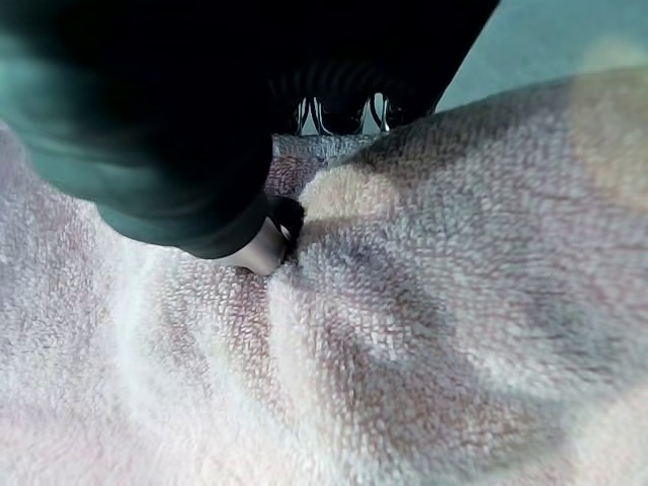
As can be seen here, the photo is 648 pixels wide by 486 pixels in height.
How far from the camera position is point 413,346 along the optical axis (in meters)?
0.10

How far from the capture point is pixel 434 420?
9.4cm

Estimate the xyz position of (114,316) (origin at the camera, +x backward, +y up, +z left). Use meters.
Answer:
(-0.110, -0.020, 0.066)

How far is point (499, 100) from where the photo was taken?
0.358 ft

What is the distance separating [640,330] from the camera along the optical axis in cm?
9.0

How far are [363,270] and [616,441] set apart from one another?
3.06 inches

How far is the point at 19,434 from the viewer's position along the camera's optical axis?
11.1 cm

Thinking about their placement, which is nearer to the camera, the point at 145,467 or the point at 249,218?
the point at 249,218

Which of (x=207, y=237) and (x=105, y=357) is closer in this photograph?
(x=207, y=237)

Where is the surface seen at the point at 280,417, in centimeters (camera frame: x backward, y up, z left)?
(-9.4, -4.7, 0.8)

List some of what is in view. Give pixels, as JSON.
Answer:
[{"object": "towel", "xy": [405, 305]}]

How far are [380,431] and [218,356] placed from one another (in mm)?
53

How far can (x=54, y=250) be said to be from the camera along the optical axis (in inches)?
4.56

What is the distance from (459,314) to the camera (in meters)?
0.10

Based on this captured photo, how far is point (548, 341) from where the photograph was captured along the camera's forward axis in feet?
0.31

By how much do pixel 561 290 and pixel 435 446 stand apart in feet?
0.20

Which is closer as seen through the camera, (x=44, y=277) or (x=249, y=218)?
(x=249, y=218)

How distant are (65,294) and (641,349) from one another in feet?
0.61
